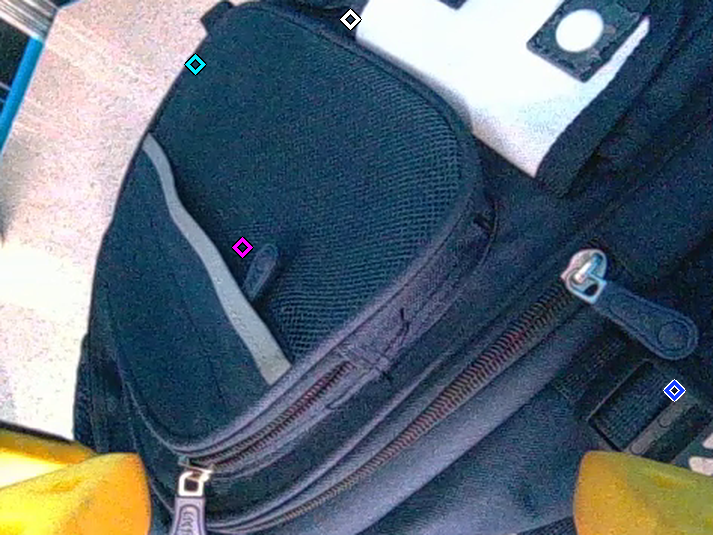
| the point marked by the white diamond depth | 242 mm |
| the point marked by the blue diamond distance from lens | 169 mm |
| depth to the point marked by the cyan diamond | 313 mm |
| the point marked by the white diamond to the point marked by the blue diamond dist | 182 mm |
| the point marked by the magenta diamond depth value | 231 mm |
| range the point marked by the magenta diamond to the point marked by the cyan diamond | 137 mm |
